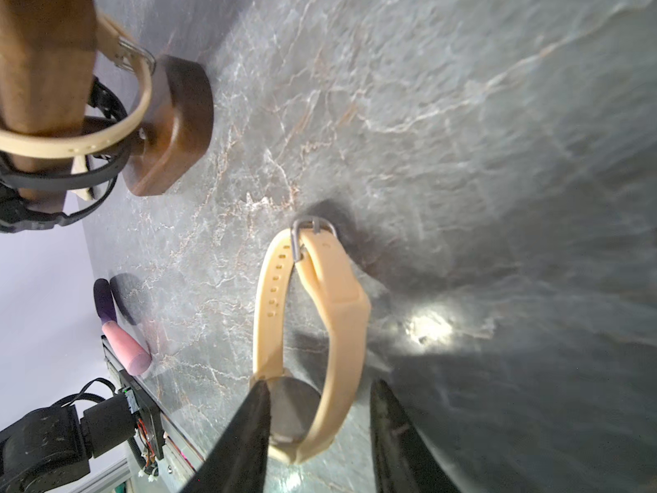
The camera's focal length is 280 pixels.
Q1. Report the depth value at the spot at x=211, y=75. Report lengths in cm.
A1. 14 centimeters

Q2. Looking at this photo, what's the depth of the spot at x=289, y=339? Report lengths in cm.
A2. 13 centimeters

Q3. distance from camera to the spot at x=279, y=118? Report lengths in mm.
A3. 114 millimeters

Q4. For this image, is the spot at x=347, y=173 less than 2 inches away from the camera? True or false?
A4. false

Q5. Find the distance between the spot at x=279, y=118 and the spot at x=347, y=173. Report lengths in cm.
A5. 4 centimeters

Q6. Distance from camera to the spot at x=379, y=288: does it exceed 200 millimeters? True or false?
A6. false

